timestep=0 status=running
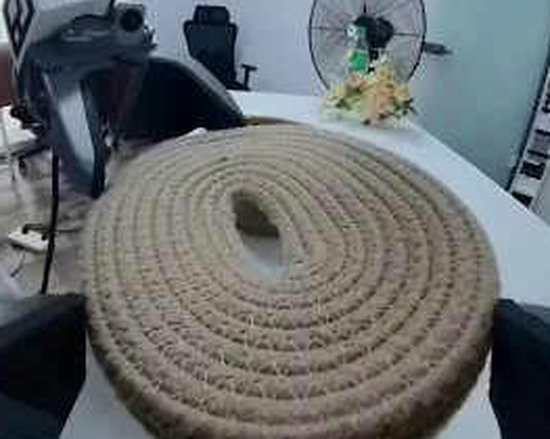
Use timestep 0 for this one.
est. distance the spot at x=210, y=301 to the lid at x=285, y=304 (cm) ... 2.1
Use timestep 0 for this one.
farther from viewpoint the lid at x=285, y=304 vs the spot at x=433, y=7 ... spot at x=433, y=7
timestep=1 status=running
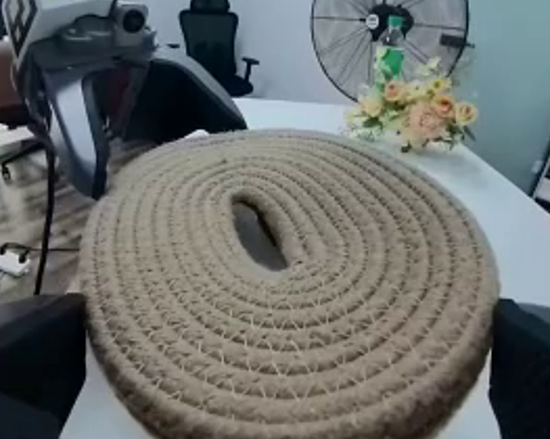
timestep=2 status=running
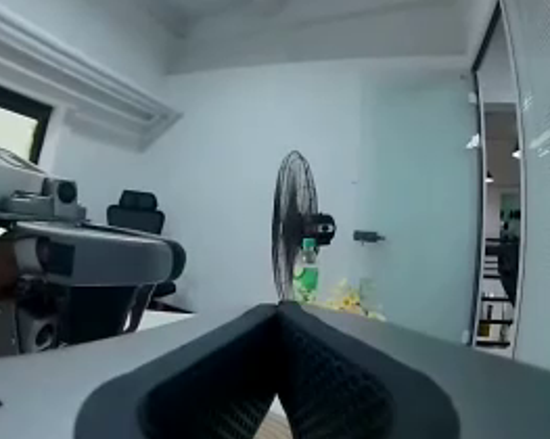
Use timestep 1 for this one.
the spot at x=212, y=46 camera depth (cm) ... 235.9
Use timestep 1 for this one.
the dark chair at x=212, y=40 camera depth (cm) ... 233.6
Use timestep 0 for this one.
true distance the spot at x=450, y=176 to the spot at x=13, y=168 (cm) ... 247.3
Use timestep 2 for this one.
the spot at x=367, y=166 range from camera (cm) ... 232.2
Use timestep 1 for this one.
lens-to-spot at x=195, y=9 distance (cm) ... 218.4
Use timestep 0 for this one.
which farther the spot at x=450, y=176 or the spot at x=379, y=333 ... spot at x=450, y=176
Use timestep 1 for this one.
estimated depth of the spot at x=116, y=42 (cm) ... 19.0
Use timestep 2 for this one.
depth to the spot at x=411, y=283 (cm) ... 219.8
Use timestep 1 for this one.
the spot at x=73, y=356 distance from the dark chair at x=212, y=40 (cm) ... 276.0
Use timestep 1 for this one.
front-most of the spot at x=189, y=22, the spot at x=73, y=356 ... spot at x=73, y=356
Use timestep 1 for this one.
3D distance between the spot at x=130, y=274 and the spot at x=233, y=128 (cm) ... 16.5
